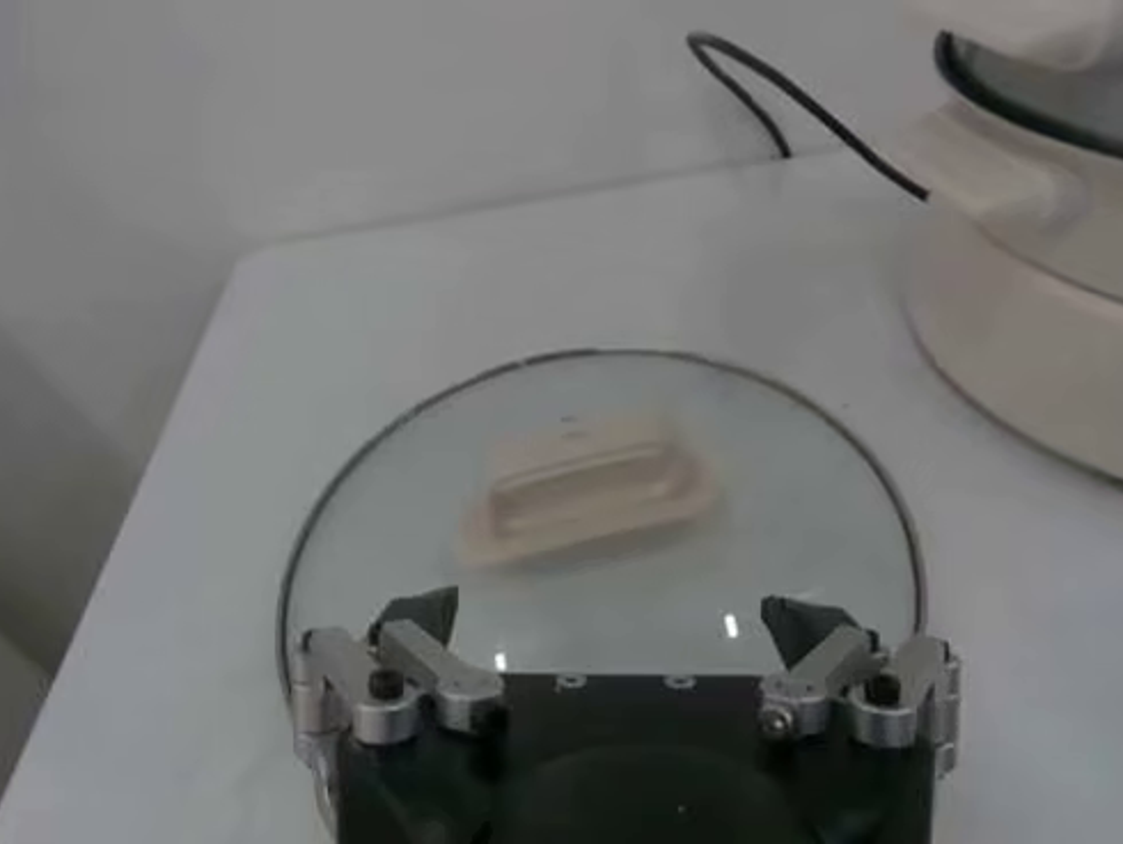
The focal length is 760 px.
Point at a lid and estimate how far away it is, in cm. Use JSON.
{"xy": [626, 491], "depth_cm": 32.3}
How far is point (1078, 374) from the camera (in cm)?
32.1
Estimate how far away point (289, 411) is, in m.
0.45
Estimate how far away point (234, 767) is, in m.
0.30
